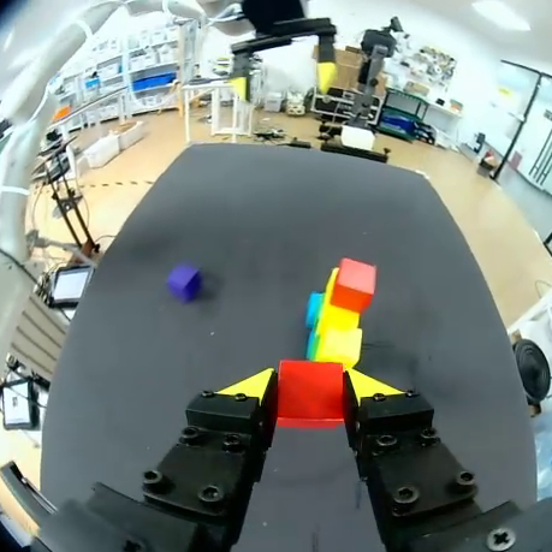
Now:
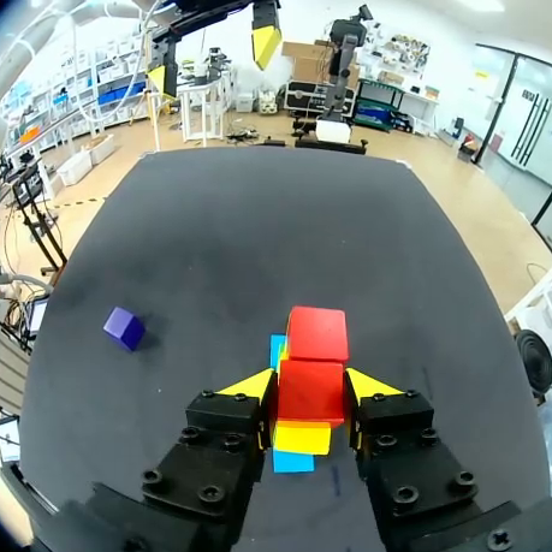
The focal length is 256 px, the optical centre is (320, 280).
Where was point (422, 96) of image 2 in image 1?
[446, 109]
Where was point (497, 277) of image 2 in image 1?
[504, 290]
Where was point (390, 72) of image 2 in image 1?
[416, 83]
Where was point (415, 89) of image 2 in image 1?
[440, 101]
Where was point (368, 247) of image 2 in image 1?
[386, 240]
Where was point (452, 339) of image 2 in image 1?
[449, 319]
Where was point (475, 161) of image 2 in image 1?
[494, 177]
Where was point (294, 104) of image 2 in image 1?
[321, 107]
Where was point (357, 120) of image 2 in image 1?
[382, 128]
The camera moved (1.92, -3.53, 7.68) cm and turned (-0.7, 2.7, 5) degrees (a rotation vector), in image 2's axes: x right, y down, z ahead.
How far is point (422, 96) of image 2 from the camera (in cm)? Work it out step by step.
Match in image 1: (446, 109)
Lens distortion: too large to triangulate
Depth ≈ 307.9 cm
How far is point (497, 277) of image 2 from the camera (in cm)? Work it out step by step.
Match in image 1: (504, 290)
Lens distortion: too large to triangulate
Depth ≈ 157.5 cm
